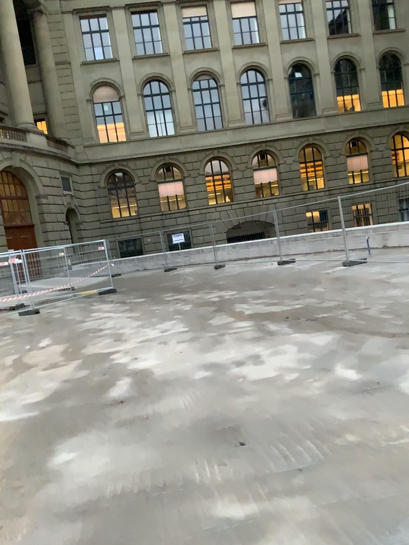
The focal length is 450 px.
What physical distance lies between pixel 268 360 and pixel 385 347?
122cm

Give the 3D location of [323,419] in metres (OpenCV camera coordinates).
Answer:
(0.87, 1.11, 3.27)

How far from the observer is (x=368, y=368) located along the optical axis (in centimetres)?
415

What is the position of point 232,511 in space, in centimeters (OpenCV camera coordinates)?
(15, 127, 234)

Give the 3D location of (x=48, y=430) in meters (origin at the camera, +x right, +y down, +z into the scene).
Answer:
(-1.31, 1.39, 3.83)

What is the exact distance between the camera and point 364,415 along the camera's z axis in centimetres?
323

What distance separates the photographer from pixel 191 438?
10.8 feet

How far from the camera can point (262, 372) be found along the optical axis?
4.50 m

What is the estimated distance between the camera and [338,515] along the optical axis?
2180 mm

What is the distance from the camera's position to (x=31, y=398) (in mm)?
4699

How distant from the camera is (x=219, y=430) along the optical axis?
3.37 m

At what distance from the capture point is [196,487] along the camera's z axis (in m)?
2.62

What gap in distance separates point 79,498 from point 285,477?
4.03 feet

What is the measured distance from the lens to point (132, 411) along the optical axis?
13.1 ft
